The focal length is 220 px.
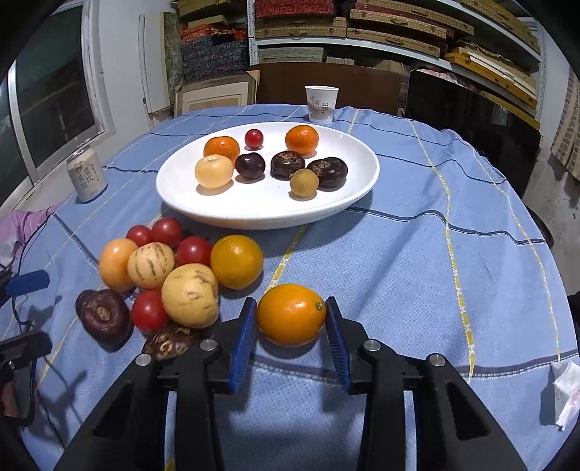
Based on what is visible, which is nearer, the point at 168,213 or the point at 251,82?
the point at 168,213

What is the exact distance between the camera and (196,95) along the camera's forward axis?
115.4 cm

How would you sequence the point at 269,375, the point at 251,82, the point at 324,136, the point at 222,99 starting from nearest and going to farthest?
the point at 269,375, the point at 324,136, the point at 251,82, the point at 222,99

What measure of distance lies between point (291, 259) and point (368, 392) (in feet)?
0.403

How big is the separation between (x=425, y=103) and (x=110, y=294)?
1.358 m

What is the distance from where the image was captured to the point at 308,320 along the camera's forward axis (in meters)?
0.110

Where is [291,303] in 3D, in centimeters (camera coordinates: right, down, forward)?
(0.0, 2.9, 11.2)

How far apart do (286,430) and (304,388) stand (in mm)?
28

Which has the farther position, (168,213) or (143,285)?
(168,213)

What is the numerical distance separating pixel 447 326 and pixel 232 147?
0.284 meters

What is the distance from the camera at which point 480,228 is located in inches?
7.75

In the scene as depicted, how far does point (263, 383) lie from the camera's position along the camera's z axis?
4.42 inches

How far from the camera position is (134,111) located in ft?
3.208

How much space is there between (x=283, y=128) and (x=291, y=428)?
369mm

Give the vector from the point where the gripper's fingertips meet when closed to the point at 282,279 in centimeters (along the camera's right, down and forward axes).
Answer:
(-0.8, -1.2, 3.5)

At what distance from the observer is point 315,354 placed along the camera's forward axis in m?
0.124

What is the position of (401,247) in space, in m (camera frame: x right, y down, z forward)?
(0.094, 0.000, 0.174)

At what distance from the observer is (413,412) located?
88 millimetres

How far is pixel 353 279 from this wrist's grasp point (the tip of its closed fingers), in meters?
0.057

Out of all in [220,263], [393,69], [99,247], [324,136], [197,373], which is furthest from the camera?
[393,69]

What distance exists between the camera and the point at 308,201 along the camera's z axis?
0.214m

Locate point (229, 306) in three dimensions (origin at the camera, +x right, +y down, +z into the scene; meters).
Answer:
(-0.044, 0.042, 0.149)

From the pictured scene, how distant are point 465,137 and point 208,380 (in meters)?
1.425

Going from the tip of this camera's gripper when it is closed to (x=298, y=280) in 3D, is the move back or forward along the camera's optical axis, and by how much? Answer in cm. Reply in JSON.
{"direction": "forward", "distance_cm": 3.4}

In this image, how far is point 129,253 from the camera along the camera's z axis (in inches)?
5.51

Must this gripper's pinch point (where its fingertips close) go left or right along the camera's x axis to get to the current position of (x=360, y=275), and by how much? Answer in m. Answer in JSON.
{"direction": "right", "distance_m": 0.051}

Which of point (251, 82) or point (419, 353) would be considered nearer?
point (419, 353)
